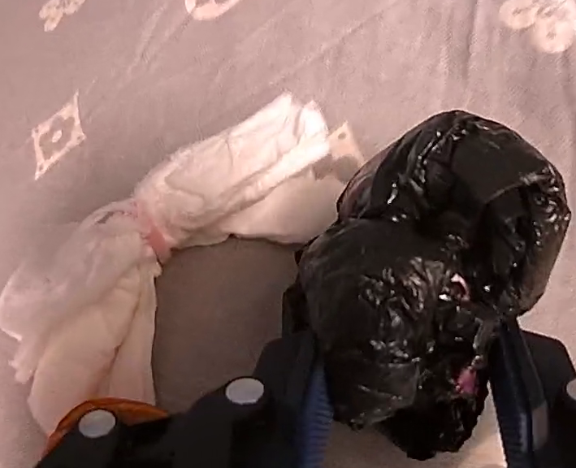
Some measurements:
Please identify which of the rolled black plastic trash bag at (435, 267) and the crumpled white tissue wad at (152, 258) is nearest the camera.
Answer: the rolled black plastic trash bag
As seen in the photo, which lies farther from the camera: the point at (527, 84) or the point at (123, 36)?
Answer: the point at (123, 36)
Which of the point at (521, 440) and the point at (447, 431) is at the front, depth-wise?
Answer: the point at (521, 440)
Depth of the point at (80, 155) from the viewer, in centimetres?
Answer: around 21.6 centimetres
Camera-to-point at (448, 165) range, in centimetres?
Answer: around 10.5 centimetres
